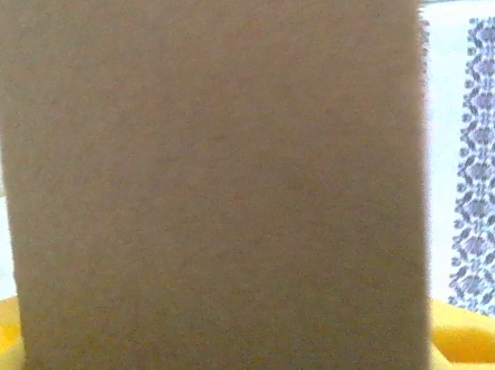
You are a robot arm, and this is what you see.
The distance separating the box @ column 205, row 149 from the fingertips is 58 mm.
